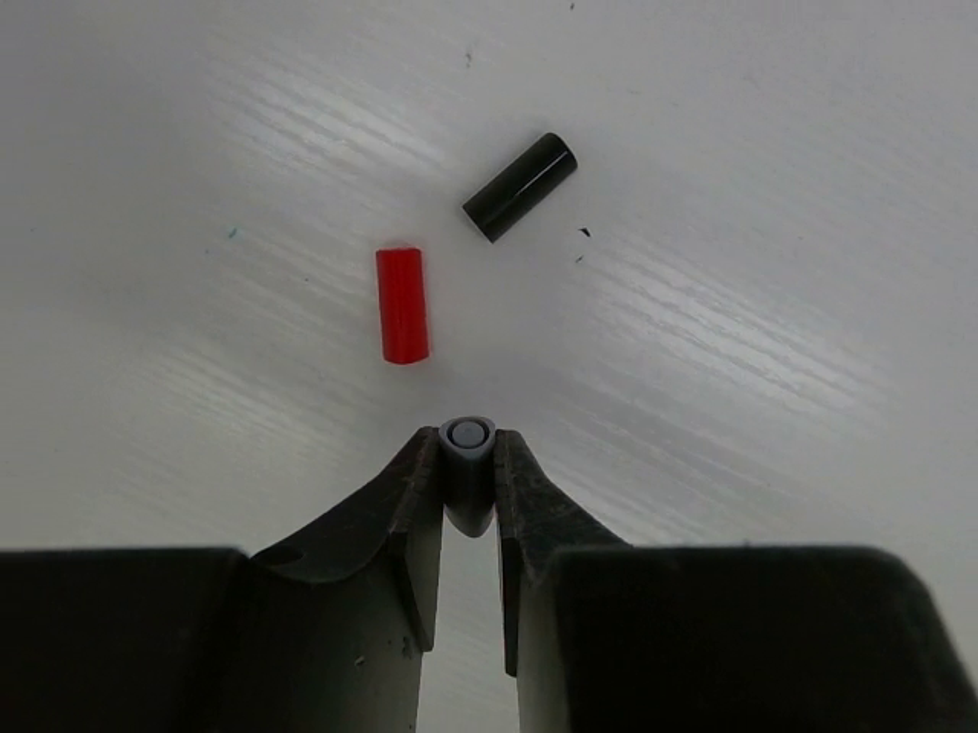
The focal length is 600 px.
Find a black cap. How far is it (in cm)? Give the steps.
Pixel: (541, 168)
Opposite edges: (476, 225), (567, 146)
Span in pixels = √((567 - 476)² + (225 - 146)²) = 121 px
Physical span ≈ 3.0 cm
Depth = focal length × physical span / span in pixels = 600 × 3.0 / 121 = 14.9 cm
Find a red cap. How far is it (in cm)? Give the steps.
Pixel: (399, 266)
Opposite edges: (398, 248), (406, 362)
Span in pixels = √((406 - 398)² + (362 - 248)²) = 114 px
Physical span ≈ 3.0 cm
Depth = focal length × physical span / span in pixels = 600 × 3.0 / 114 = 15.8 cm
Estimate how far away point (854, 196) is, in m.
0.164
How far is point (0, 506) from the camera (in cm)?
17.4
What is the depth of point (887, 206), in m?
0.165
